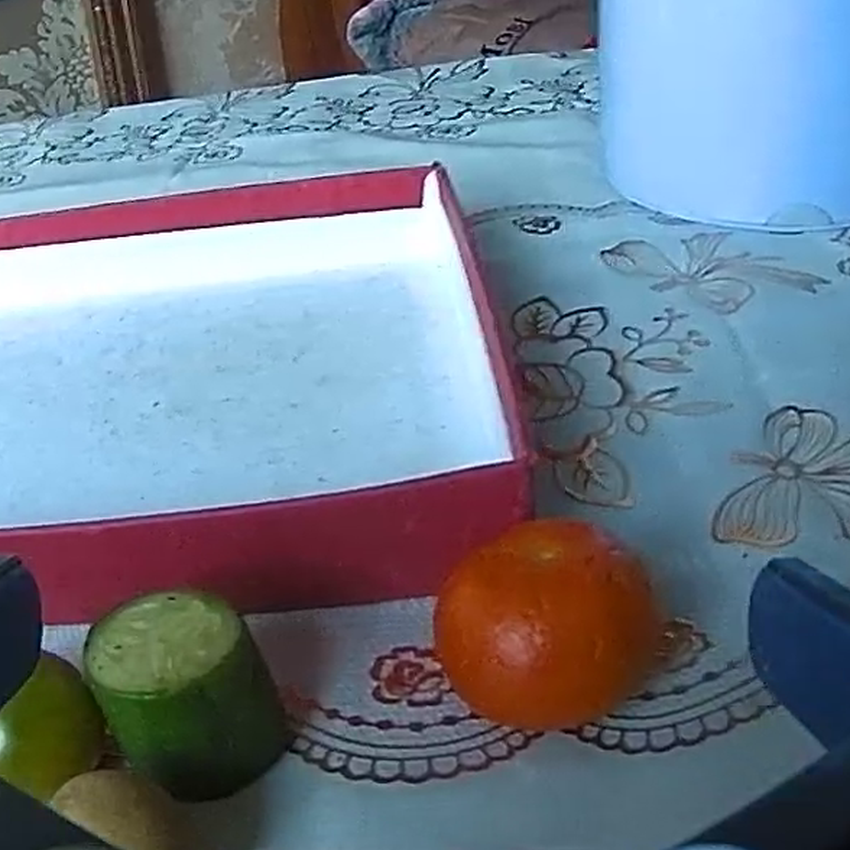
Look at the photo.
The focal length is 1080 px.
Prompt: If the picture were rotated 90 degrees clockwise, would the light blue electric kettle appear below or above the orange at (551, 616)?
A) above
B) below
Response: B) below

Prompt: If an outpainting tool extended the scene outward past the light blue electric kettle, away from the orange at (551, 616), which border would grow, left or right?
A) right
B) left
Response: A) right

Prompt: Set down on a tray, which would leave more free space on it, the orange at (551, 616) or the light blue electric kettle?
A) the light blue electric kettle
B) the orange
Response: B) the orange

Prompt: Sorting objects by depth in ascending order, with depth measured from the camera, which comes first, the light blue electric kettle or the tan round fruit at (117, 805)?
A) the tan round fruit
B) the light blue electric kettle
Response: A) the tan round fruit

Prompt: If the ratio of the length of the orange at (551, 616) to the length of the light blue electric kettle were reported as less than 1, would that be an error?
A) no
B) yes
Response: A) no

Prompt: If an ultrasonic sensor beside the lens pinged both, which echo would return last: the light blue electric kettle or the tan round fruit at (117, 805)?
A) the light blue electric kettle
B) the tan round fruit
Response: A) the light blue electric kettle

